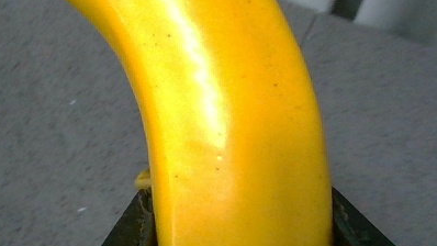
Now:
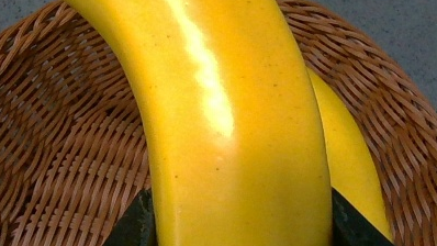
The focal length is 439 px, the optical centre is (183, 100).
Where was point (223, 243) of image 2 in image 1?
moved
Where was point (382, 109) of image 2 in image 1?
out of view
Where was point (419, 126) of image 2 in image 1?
out of view
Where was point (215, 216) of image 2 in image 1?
moved
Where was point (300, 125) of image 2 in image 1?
moved
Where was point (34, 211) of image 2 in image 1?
out of view
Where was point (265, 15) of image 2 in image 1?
moved
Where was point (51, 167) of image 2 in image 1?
out of view
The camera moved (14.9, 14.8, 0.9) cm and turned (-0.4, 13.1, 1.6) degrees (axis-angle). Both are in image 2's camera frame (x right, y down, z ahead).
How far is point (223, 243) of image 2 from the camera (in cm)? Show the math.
In image 1: it moved, so can't triangulate
Estimated depth ≈ 7.4 cm
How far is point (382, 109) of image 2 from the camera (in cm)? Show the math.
In image 1: out of view, so can't triangulate
Estimated depth ≈ 24.6 cm
